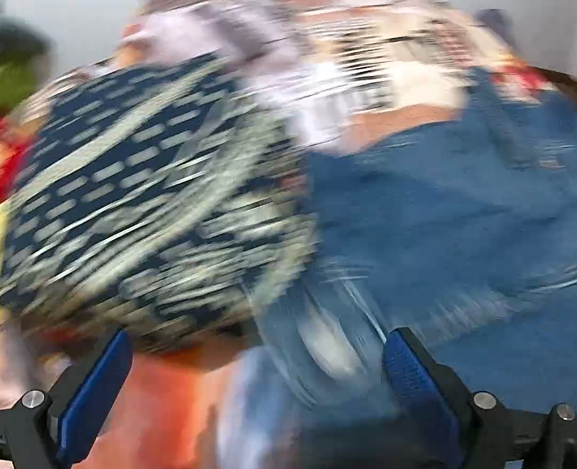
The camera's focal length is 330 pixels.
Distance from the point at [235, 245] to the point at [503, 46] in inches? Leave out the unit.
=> 26.7
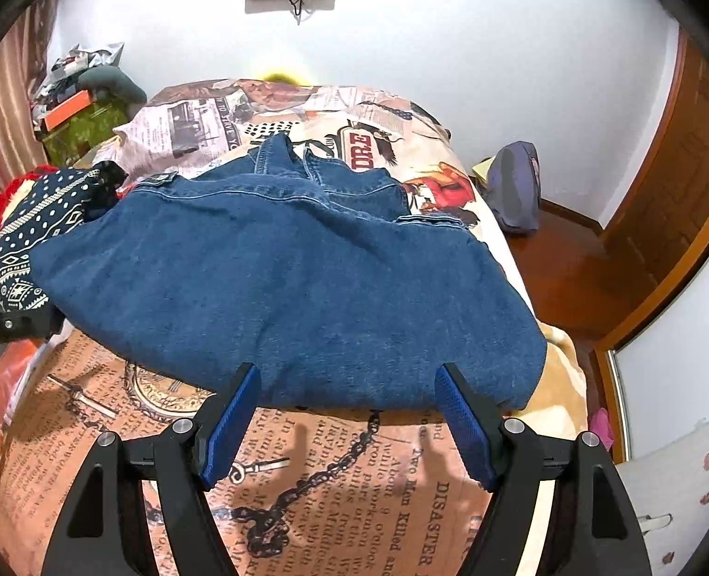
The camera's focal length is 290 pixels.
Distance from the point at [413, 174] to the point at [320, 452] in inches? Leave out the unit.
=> 16.6
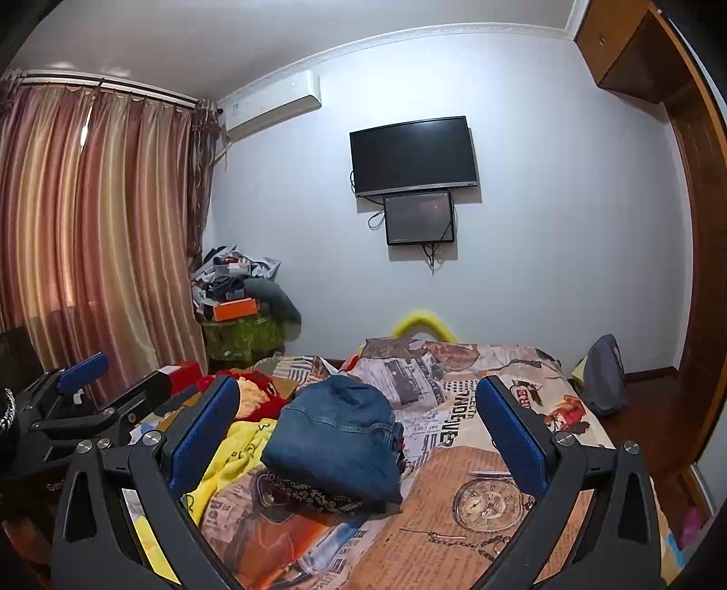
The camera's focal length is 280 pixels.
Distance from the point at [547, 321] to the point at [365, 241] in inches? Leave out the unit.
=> 48.6
